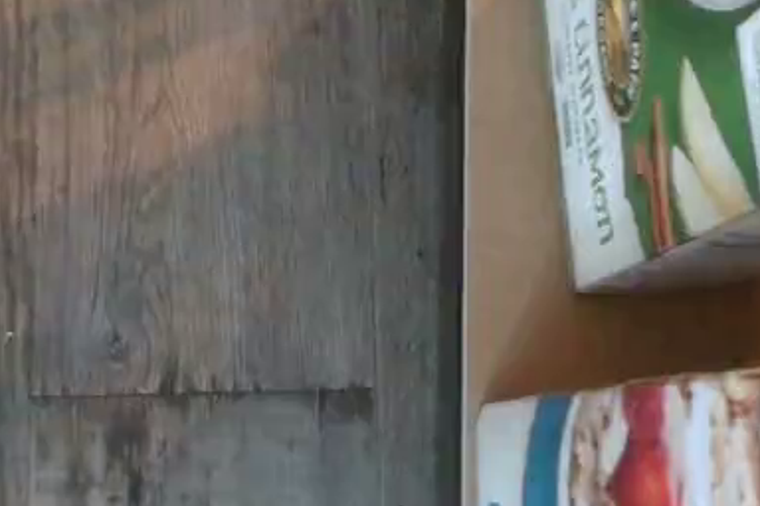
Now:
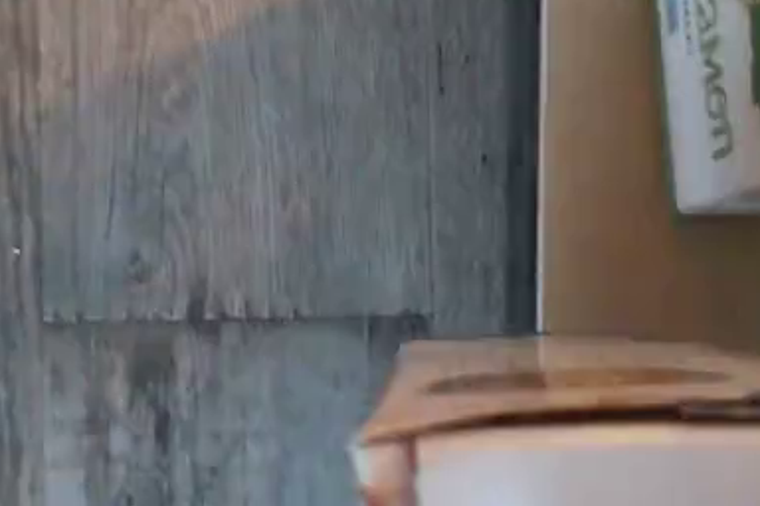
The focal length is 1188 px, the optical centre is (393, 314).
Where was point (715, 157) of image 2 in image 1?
[601, 242]
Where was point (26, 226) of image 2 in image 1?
[20, 311]
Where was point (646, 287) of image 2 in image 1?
[553, 356]
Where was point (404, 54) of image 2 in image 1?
[351, 167]
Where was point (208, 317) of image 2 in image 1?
[179, 391]
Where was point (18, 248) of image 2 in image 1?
[12, 331]
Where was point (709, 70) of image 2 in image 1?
[595, 174]
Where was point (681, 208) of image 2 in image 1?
[579, 287]
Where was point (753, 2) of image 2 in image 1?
[622, 121]
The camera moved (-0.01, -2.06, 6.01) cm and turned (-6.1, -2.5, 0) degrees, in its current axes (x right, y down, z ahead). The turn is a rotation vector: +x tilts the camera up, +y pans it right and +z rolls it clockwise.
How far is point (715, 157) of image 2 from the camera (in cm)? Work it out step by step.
Same point in image 1: (601, 242)
Lens distortion: small
Without the rotation = (601, 242) rotated by (6.1, 2.5, 0) degrees = (658, 113)
Parallax in x = 658 − 715 = -57 px
Pixels from centre = 658 − 393 = 265 px
Depth = (focal length × move right − pixels from centre × move ahead) / parallax = (1188 × (-0.01) − 265 × 6.01) / (-57) = (-11.88 − 1592.65) / (-57) = -1604.53 / (-57) = 28.1 cm
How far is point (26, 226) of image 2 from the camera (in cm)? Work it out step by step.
Same point in image 1: (20, 311)
Lens distortion: small
Without the rotation = (20, 311) rotated by (6.1, 2.5, 0) degrees = (74, 185)
Parallax in x = 74 − 26 = 48 px
Pixels from centre = 74 − 393 = -319 px
Depth = (focal length × move right − pixels from centre × move ahead) / parallax = (1188 × (-0.01) − (-319) × 6.01) / 48 = (-11.88 − (-1917.19)) / 48 = 1905.31 / 48 = 39.7 cm
